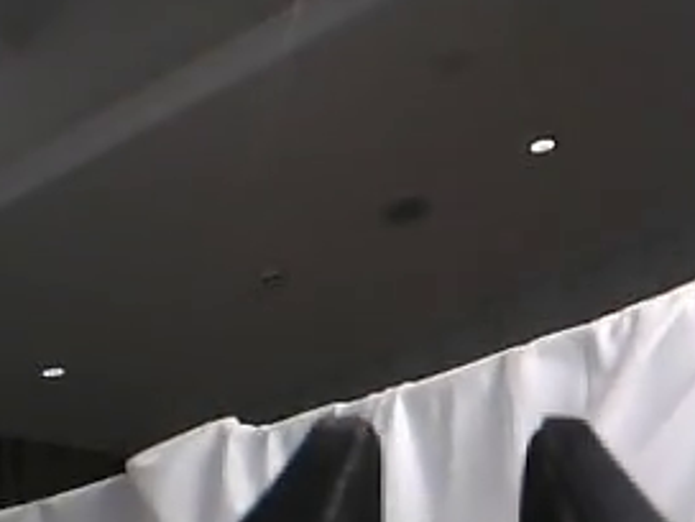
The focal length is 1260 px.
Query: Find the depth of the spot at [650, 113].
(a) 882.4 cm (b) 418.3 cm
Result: b
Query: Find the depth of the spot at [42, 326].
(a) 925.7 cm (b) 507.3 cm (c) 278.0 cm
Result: b
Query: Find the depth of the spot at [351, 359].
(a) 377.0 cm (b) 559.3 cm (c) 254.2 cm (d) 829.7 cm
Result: b
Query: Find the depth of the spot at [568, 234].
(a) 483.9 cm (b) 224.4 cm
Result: a
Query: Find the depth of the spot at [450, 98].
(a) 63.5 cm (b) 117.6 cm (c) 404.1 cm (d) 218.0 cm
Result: c
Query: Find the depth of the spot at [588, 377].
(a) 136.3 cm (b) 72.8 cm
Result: a
